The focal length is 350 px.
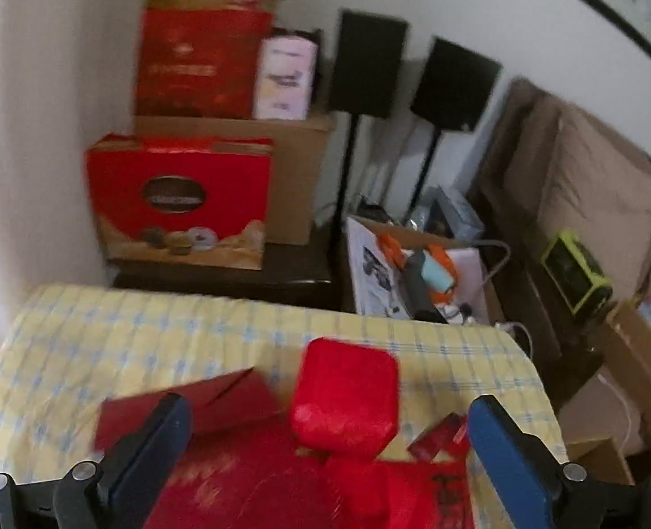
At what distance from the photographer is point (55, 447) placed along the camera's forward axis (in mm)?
193

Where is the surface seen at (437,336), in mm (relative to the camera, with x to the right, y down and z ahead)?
(126, 79, 375)

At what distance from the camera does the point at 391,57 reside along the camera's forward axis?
1.997ft

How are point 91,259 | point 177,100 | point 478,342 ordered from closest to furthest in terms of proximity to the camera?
point 478,342
point 91,259
point 177,100

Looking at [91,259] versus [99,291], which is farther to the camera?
[91,259]

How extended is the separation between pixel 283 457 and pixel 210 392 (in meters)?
0.082

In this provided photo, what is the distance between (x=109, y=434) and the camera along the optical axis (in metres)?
0.196

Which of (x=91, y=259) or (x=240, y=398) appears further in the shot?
(x=91, y=259)

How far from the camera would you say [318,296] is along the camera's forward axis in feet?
2.295

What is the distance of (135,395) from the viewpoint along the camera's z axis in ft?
0.826

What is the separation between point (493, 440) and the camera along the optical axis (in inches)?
3.20

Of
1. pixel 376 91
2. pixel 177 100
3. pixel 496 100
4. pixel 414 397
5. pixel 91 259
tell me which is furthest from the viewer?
pixel 496 100

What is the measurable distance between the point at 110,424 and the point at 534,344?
65.3 centimetres

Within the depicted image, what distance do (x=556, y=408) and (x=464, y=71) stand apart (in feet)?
2.499

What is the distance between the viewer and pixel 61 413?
217 millimetres

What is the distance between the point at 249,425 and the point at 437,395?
188mm

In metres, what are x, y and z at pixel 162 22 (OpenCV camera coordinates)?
(-0.279, -0.428, 0.455)

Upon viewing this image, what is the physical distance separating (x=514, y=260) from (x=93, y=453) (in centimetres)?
81.8

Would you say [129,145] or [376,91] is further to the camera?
[376,91]

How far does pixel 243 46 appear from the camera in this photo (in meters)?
0.513

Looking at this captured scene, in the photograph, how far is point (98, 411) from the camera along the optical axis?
0.230 meters

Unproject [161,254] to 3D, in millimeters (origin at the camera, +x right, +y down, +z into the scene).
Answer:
(-313, -24, 624)

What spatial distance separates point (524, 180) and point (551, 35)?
20.33 inches
